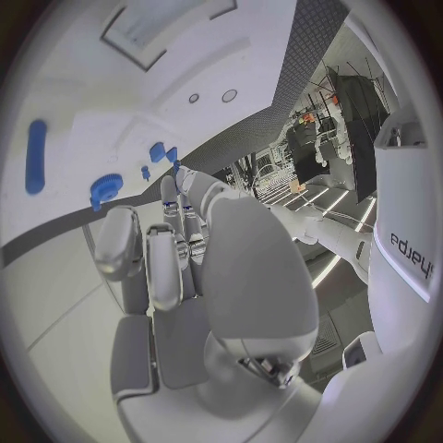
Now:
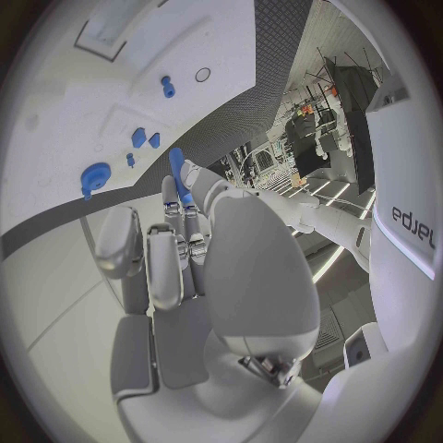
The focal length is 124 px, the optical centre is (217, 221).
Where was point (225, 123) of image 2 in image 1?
[237, 137]
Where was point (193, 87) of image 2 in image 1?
[218, 106]
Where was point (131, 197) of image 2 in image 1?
[138, 204]
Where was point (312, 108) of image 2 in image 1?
[313, 116]
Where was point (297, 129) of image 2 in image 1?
[298, 137]
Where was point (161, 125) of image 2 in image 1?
[180, 139]
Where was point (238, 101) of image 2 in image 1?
[253, 118]
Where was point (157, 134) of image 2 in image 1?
[174, 148]
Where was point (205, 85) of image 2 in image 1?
[229, 105]
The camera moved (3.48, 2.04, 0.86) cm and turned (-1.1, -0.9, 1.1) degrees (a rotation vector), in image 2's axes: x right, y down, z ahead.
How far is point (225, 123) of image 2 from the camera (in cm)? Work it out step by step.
Same point in image 1: (237, 137)
Lens distortion: too large to triangulate
Depth by eye ≈ 29.7 cm
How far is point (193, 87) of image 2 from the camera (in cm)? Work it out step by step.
Same point in image 1: (218, 106)
Lens distortion: too large to triangulate
Depth by eye ≈ 13.6 cm
